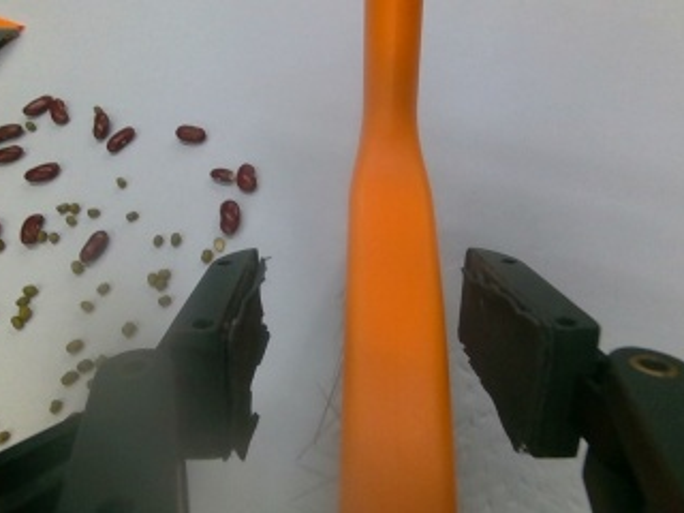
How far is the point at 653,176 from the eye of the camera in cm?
19.5

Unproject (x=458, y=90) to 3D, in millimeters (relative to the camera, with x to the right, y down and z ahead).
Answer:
(56, -79, 225)

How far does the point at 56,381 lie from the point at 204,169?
107 millimetres

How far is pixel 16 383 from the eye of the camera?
170mm

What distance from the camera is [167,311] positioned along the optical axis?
0.180m

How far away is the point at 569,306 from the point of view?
7.7cm

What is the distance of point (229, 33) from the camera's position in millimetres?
259

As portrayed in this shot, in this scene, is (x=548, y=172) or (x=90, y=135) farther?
(x=90, y=135)

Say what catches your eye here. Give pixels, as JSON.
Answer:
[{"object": "orange plastic brush handle", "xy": [392, 281]}]

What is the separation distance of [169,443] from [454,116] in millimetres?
199

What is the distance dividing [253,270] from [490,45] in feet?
0.671

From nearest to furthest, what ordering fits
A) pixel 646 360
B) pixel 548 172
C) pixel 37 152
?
pixel 646 360, pixel 548 172, pixel 37 152

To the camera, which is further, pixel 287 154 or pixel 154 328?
pixel 287 154

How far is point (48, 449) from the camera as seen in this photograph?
6.1 cm

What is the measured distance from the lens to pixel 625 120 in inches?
8.23

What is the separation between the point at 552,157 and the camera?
0.203 meters

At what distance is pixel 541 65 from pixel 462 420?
0.570 ft

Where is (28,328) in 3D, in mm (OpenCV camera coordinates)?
(-127, 29, 181)
